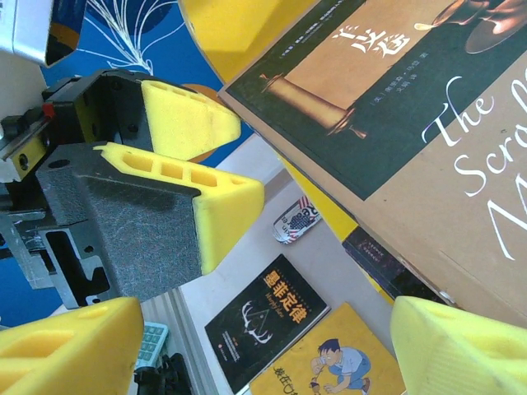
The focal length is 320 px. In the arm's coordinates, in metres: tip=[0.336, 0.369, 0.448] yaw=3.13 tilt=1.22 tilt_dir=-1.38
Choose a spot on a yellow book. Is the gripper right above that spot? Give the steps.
Yellow book: pixel (339, 358)
Where the gripper would land: (294, 332)
Gap right in the picture ≈ -0.104 m (as if seen from straight overhead; perspective puts the point's pixel right of the landing spot)
Gap up in the picture ≈ 0.090 m (as if seen from straight overhead; perspective puts the point's pixel below the landing spot)
Picture right, in the arm's axes = (cos(yaw), sin(yaw)) = (cos(3.13), sin(3.13)) = (-1.000, 0.012)
Picture up, in the arm's axes = (-sin(yaw), cos(yaw)) = (-0.012, -1.000)
Move = gap right · picture right + gap up · picture up = -0.104 · (-1.000, 0.012) + 0.090 · (-0.012, -1.000) = (0.103, -0.091) m
New position = tip + move = (0.336, 0.369) + (0.103, -0.091) = (0.439, 0.278) m
Distance to move = √(0.103² + (-0.091)²) = 0.137 m
Lined up (within 0.02 m)? 0.137 ≥ 0.02, so no
